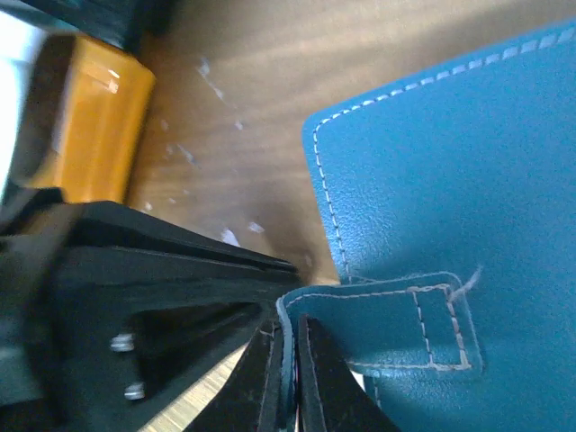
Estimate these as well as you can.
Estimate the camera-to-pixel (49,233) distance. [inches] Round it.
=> 4 inches
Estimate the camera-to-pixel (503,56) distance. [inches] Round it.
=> 3 inches
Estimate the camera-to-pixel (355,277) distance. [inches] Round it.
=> 4 inches
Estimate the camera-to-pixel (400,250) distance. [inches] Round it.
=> 4 inches
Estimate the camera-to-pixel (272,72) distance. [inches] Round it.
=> 6 inches
